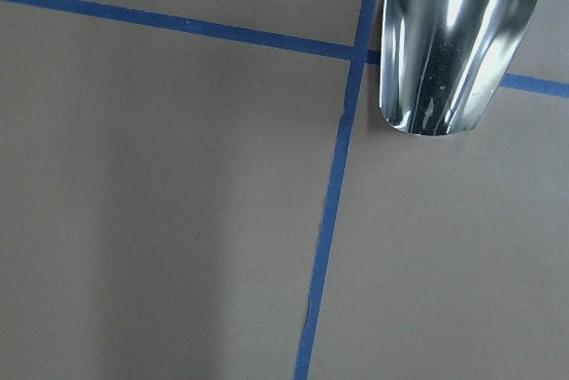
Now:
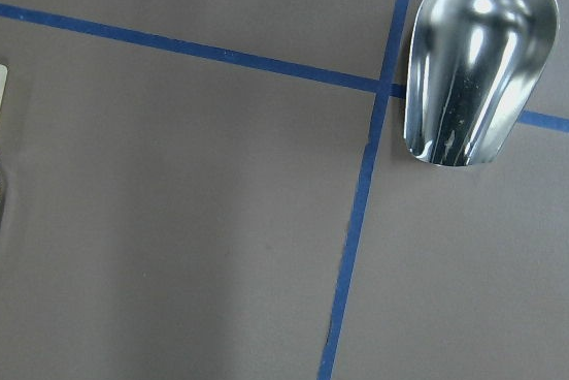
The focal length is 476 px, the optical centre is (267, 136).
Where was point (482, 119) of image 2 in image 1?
[463, 84]
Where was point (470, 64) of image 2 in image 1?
[449, 26]
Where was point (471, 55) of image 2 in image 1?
[450, 16]
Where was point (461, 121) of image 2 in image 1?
[441, 87]
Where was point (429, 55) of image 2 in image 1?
[404, 17]
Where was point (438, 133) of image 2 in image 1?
[417, 101]
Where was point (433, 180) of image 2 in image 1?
[413, 151]
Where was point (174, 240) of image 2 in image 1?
[142, 223]
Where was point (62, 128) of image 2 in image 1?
[18, 109]
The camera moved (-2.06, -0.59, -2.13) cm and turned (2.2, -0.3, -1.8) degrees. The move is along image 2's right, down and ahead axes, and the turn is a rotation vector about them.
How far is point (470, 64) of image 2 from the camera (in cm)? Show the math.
Match in image 1: (449, 26)
Lens distortion: small
Without the rotation = (449, 26) rotated by (-2.2, 0.3, 1.8) degrees = (453, 51)
Parallax in x = 453 - 470 = -17 px
Pixels from centre = 453 - 267 = 186 px
Depth = (focal length * move right - pixels from centre * move ahead) / parallax = (476 * (-2.06) - 186 * (-2.13)) / (-17) = (-980.56 - (-396.18)) / (-17) = -584.38 / (-17) = 34.4 cm
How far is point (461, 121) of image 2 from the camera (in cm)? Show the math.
Match in image 1: (441, 87)
Lens distortion: small
Without the rotation = (441, 87) rotated by (-2.2, 0.3, 1.8) degrees = (444, 111)
Parallax in x = 444 - 461 = -17 px
Pixels from centre = 444 - 267 = 177 px
Depth = (focal length * move right - pixels from centre * move ahead) / parallax = (476 * (-2.06) - 177 * (-2.13)) / (-17) = (-980.56 - (-377.01)) / (-17) = -603.55 / (-17) = 35.5 cm
